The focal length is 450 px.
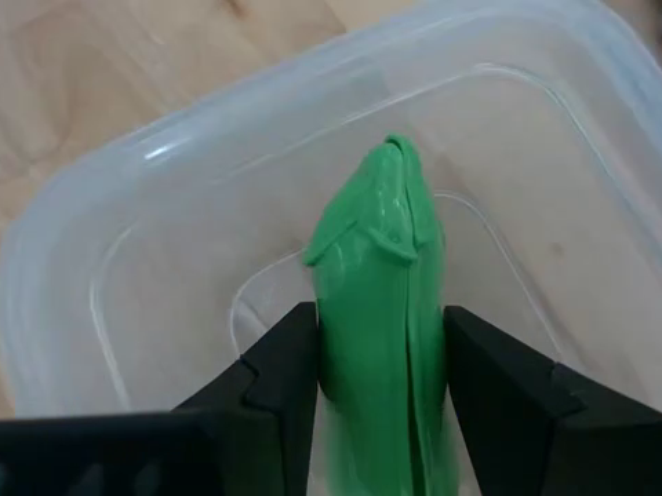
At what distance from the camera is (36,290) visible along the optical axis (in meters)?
0.125

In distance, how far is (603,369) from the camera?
0.111 meters

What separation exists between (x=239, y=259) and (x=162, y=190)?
3.0 centimetres

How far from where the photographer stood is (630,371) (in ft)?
0.361

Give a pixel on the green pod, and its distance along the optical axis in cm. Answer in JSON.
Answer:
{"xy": [379, 262], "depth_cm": 8.9}

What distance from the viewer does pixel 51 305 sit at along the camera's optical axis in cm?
12.4

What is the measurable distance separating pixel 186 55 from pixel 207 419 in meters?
0.123

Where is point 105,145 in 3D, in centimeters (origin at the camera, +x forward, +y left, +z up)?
(13.1, 6.5, 2.9)

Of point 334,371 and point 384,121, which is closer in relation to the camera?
point 334,371

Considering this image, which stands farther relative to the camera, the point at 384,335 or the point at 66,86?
the point at 66,86

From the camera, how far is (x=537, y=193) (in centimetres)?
11.9

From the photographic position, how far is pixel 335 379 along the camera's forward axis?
0.093 metres

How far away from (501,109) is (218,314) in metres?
0.096

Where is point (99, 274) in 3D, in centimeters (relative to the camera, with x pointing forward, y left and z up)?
(12.5, 6.3, -0.7)

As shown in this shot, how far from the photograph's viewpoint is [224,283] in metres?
0.122

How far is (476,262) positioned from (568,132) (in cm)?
4.5

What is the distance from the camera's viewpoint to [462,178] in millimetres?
121
